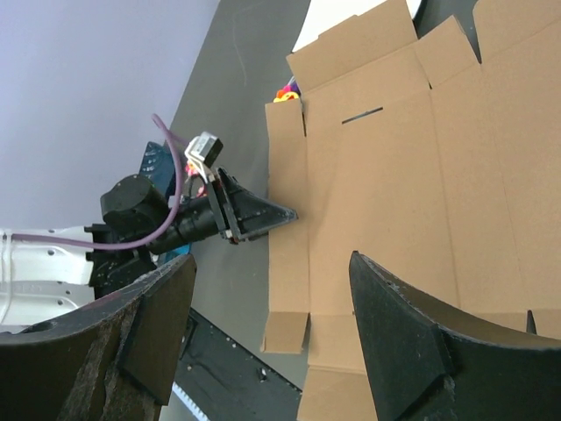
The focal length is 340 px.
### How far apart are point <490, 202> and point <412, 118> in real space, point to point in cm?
14 centimetres

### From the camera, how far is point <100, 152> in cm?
78 centimetres

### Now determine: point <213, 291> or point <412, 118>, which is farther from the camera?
Point <213, 291>

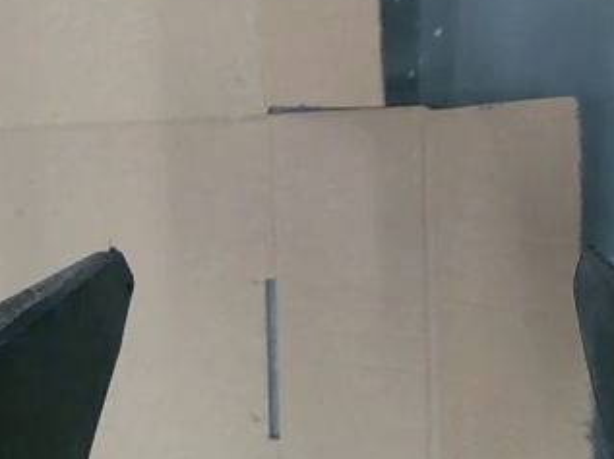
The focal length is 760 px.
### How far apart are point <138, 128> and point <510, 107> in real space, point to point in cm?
14 centimetres

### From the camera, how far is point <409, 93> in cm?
26 centimetres

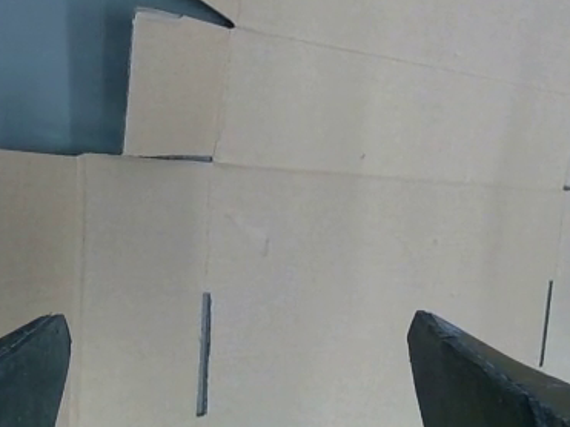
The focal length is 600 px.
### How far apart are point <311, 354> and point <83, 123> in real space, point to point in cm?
16 centimetres

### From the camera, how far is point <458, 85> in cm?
35 centimetres

